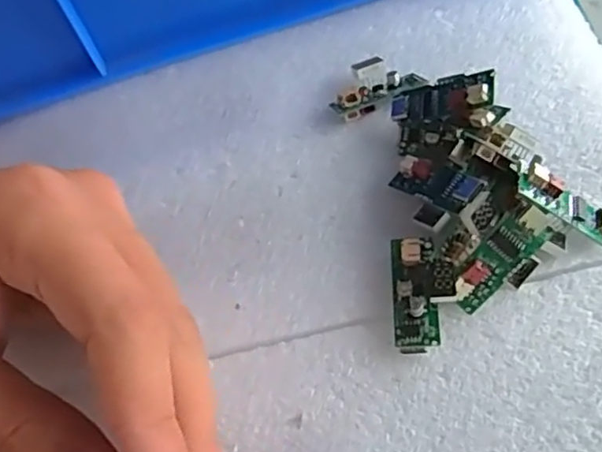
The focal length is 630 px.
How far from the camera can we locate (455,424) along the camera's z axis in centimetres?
18.6

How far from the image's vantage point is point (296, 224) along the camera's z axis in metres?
0.227

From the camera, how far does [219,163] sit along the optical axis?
9.57 inches

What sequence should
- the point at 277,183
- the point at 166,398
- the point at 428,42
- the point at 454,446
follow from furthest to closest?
the point at 428,42 → the point at 277,183 → the point at 454,446 → the point at 166,398

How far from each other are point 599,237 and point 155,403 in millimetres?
151

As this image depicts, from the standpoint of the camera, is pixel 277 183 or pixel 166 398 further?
pixel 277 183

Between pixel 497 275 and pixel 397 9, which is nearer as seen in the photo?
pixel 497 275

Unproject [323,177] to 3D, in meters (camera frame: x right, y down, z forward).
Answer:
(0.009, -0.018, 0.236)

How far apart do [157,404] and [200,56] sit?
0.170 m

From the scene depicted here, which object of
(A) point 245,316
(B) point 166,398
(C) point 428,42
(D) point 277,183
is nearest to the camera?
(B) point 166,398

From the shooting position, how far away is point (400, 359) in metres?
0.197

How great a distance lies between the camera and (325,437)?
0.188 m

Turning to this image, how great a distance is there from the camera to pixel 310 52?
267 mm

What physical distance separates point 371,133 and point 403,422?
11.0cm

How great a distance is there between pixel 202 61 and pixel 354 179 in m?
0.088

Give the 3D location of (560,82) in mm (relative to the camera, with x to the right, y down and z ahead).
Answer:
(103, -57, 246)

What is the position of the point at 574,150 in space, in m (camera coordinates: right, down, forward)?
(0.102, -0.028, 0.229)

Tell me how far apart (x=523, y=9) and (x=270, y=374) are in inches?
7.47

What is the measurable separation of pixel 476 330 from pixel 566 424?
0.124 ft

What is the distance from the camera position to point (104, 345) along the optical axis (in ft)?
0.466

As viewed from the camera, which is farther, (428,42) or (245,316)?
(428,42)

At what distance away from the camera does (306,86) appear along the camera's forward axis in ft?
0.850

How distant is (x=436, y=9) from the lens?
0.899 feet
